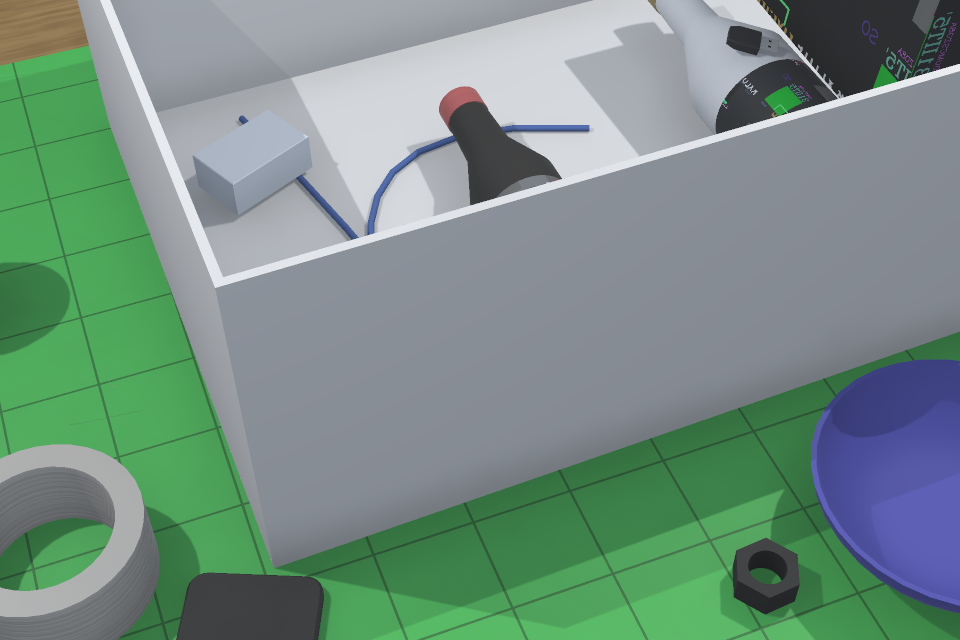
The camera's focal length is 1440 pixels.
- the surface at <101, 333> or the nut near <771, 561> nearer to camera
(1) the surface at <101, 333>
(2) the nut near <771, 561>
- (2)
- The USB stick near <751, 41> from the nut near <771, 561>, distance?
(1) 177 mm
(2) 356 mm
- (2)
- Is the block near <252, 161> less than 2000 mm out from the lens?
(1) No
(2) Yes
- (2)
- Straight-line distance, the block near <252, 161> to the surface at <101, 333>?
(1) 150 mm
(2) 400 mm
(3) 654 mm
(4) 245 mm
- (1)
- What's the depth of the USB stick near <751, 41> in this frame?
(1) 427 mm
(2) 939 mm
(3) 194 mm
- (2)
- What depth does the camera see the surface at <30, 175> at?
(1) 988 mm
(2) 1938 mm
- (1)
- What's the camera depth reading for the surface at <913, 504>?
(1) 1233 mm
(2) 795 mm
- (2)
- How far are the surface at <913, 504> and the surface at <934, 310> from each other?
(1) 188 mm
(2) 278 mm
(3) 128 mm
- (3)
